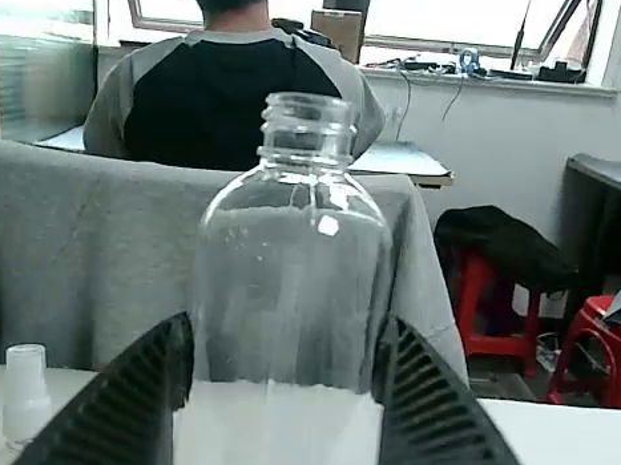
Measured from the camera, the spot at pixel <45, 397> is 0.32m away.
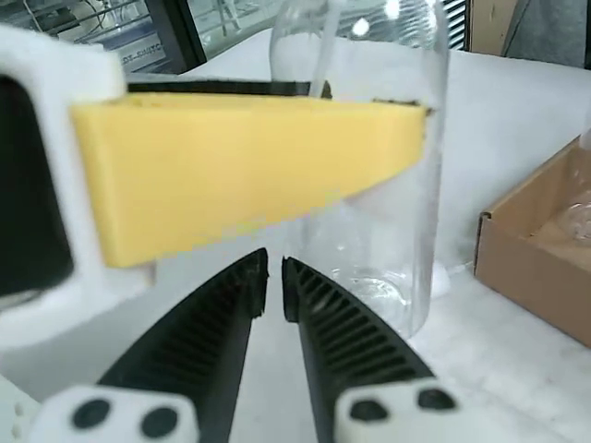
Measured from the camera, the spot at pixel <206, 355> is 0.09m away.
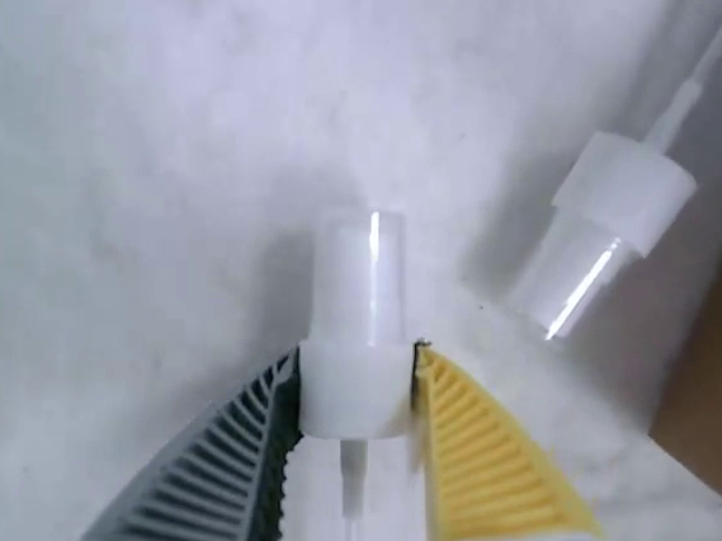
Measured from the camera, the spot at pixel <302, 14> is 0.13m away.
